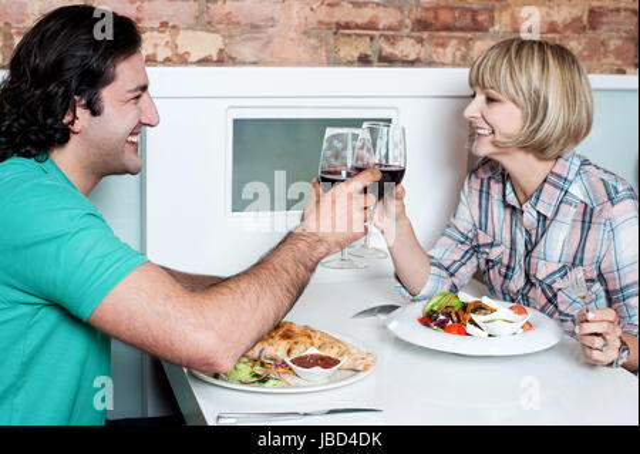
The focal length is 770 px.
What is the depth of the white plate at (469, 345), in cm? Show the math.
Edge pixels: (386, 326), (562, 338)
Real span parallel to the image plane ≈ 27.3 cm
Span in pixels = √((562 - 386)² + (338 - 326)²) = 176 px
Depth = focal length × real span / span in pixels = 770 × 27.3 / 176 = 119.4 cm
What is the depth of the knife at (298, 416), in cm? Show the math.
Edge pixels: (216, 419), (379, 412)
Real span parallel to the image plane ≈ 20.9 cm
Span in pixels = √((379 - 216)² + (419 - 412)²) = 163 px
Depth = focal length × real span / span in pixels = 770 × 20.9 / 163 = 98.7 cm
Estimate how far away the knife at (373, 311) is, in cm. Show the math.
Edge pixels: (355, 313), (399, 308)
Real span parallel to the image plane ≈ 8.3 cm
Span in pixels = √((399 - 355)² + (313 - 308)²) = 44 px
Depth = focal length × real span / span in pixels = 770 × 8.3 / 44 = 145.3 cm
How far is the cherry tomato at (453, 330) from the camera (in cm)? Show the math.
Edge pixels: (443, 329), (467, 332)
Real span parallel to the image plane ≈ 3.8 cm
Span in pixels = √((467 - 443)² + (332 - 329)²) = 24 px
Depth = focal length × real span / span in pixels = 770 × 3.8 / 24 = 121.9 cm
